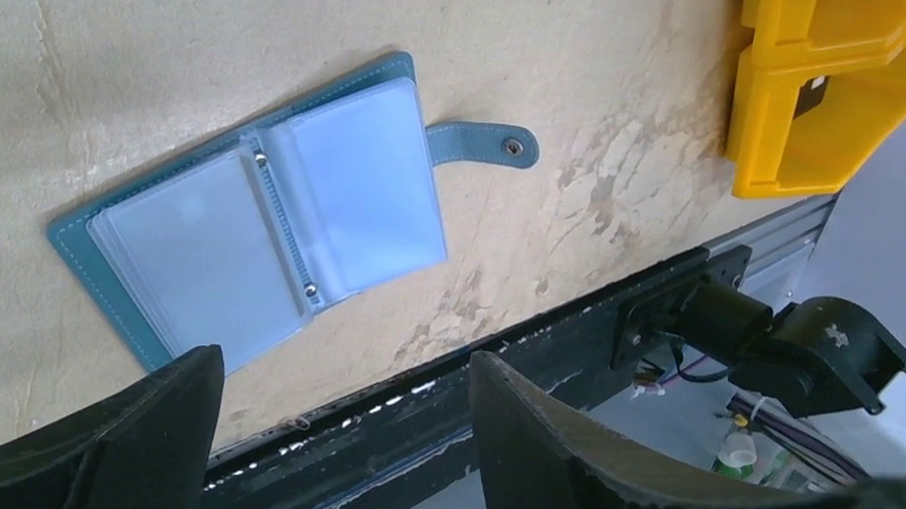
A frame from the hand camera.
Which way — right or left — should the gripper move to back off from the orange bin at (x=836, y=24)?
Answer: Left.
To get the orange bin at (x=836, y=24) to the card holder at (x=219, y=251), which way does it have to go in the frame: down or up?
Answer: Down.
Looking at this image, if the gripper moves 3 centimetres forward, will the fingertips stop short of the card holder at (x=219, y=251)?
Answer: Yes.
Which way should someone move the card holder at (x=219, y=251) so it appears centred left-to-right in the photo, with the camera unchanged?
Answer: Right.
versus the orange bin at (x=836, y=24), is the card holder at (x=219, y=251) farther or closer in camera depth?
Answer: Closer.
